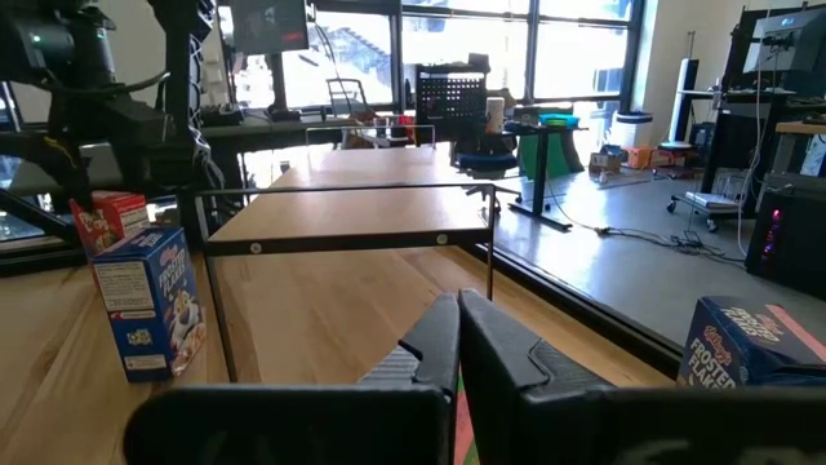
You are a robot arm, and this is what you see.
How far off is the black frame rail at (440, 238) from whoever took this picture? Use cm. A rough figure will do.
29 cm or so.
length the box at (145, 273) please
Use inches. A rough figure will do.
5 in or so.
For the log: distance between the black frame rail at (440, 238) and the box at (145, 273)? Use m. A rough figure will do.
approx 0.24 m
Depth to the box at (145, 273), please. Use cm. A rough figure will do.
Close to 33 cm.
